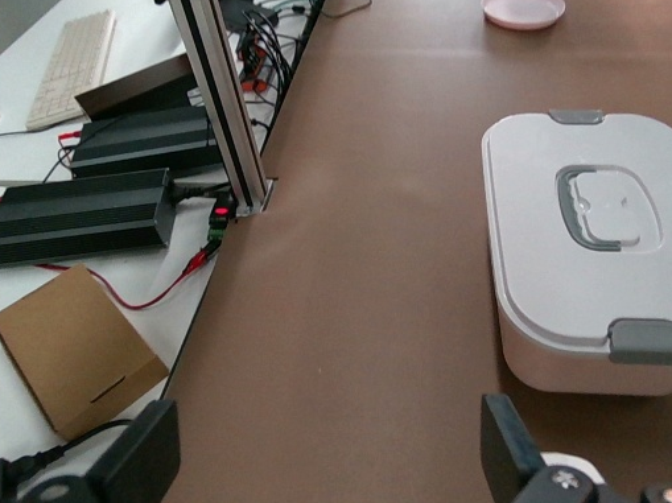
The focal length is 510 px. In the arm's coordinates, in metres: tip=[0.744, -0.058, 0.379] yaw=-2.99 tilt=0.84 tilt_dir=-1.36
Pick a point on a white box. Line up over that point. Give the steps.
White box: pixel (629, 287)
Going straight down, the gripper lands: below the image
Gap right in the image ≈ 0.231 m
Gap up in the image ≈ 0.192 m
Image right, in the arm's axes = (cos(yaw), sin(yaw)) = (cos(-2.99), sin(-2.99)) = (-0.989, -0.151)
Image up, in the arm's axes = (-sin(yaw), cos(yaw)) = (0.151, -0.989)
Move = gap right * image right + gap up * image up = 0.231 * (-0.989, -0.151) + 0.192 * (0.151, -0.989) = (-0.199, -0.225) m
New position = tip + move = (0.744, -0.058) + (-0.199, -0.225) = (0.545, -0.283) m
Distance to move = sqrt((-0.199)^2 + (-0.225)^2) = 0.300 m
Lined up already (within 0.02 m)? 0.300 >= 0.02, so no
